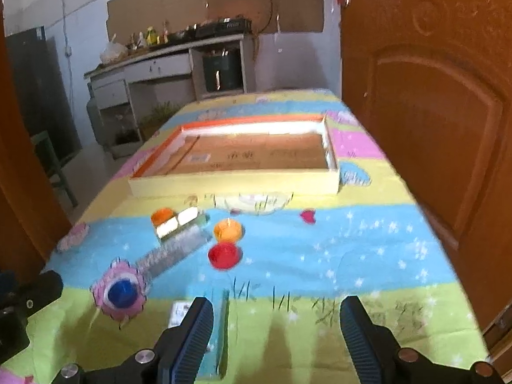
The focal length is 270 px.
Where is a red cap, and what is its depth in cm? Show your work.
Location: (223, 255)
Opposite edges: (210, 262), (238, 248)
Span in pixels = sqrt((238 - 210)^2 + (262 - 248)^2) = 31 px
Physical span: about 3.2 cm
Depth = focal length * physical span / span in pixels = 270 * 3.2 / 31 = 27.9 cm
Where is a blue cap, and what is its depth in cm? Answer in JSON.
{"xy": [122, 295], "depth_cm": 23.1}
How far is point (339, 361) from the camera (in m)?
0.19
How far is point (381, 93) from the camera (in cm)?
69.1
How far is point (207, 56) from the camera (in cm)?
147.1
